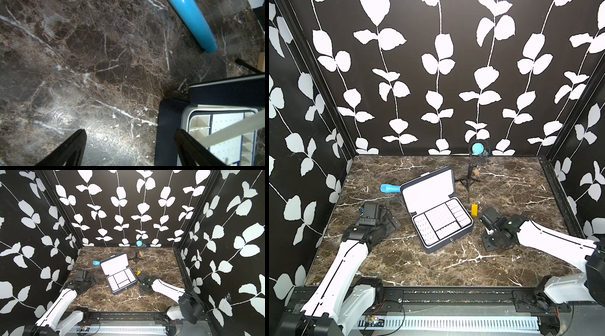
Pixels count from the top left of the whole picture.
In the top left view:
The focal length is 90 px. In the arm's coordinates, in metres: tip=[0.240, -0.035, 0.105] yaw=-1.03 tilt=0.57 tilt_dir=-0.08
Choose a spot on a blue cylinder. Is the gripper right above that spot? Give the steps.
Blue cylinder: pixel (193, 24)
Where the gripper would land: (113, 107)
Gap right in the picture ≈ 0.179 m
Gap up in the picture ≈ 0.168 m
Picture right, in the arm's axes = (cos(yaw), sin(yaw)) = (cos(-1.03), sin(-1.03)) = (0.515, -0.857)
Picture up, in the arm's axes = (-sin(yaw), cos(yaw)) = (0.857, 0.515)
Move = gap right × picture right + gap up × picture up = 0.179 × (0.515, -0.857) + 0.168 × (0.857, 0.515) = (0.236, -0.067) m
Target = tip + move = (0.240, -0.035) + (0.236, -0.067) = (0.476, -0.102) m
Length of the move = √(0.236² + (-0.067)²) = 0.245 m
Lined up (within 0.02 m)? 0.245 ≥ 0.02, so no
